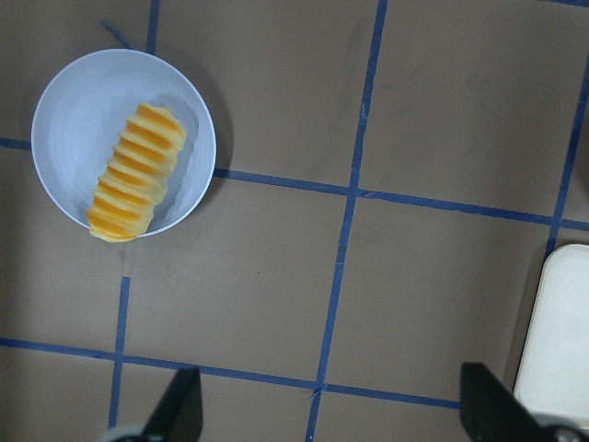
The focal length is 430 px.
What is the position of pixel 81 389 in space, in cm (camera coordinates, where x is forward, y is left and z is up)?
(52.5, 26.5, -20.8)

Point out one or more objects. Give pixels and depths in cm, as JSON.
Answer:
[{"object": "bread", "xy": [137, 173], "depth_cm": 43.7}]

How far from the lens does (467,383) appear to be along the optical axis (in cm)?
13.8

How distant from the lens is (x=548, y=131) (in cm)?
47.8

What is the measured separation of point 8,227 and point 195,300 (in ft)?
0.77

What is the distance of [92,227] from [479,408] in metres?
0.42

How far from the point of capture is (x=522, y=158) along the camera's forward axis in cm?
48.2

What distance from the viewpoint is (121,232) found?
0.44m

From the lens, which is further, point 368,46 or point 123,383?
point 123,383

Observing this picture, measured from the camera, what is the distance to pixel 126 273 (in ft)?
1.66

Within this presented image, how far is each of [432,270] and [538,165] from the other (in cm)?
16.8

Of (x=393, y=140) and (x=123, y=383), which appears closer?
(x=393, y=140)

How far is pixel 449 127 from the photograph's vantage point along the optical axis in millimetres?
478

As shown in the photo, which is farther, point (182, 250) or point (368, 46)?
point (182, 250)

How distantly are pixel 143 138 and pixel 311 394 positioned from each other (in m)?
0.35

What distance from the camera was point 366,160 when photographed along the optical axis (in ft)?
1.59

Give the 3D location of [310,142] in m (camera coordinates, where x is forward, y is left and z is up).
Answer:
(0.482, -0.016, 0.089)

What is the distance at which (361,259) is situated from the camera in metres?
0.50
